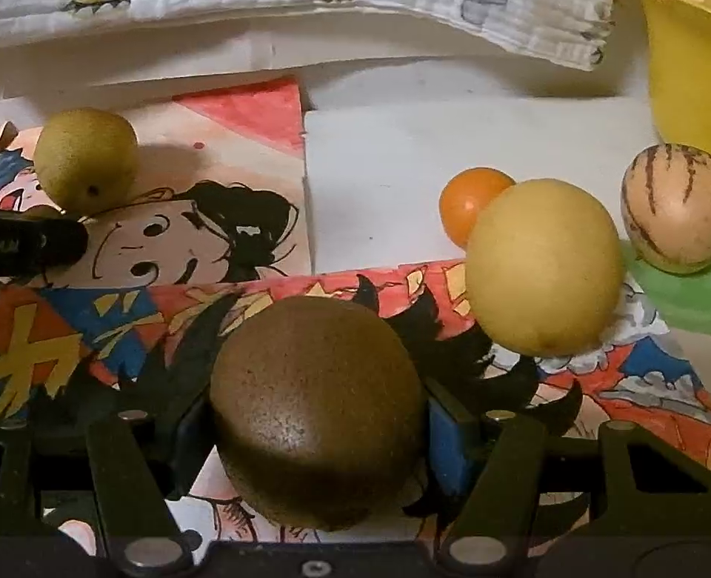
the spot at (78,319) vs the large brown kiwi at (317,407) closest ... the large brown kiwi at (317,407)
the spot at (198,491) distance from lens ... 15 centimetres
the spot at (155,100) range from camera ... 32 centimetres
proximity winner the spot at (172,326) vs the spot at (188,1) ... the spot at (172,326)
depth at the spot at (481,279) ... 18 centimetres
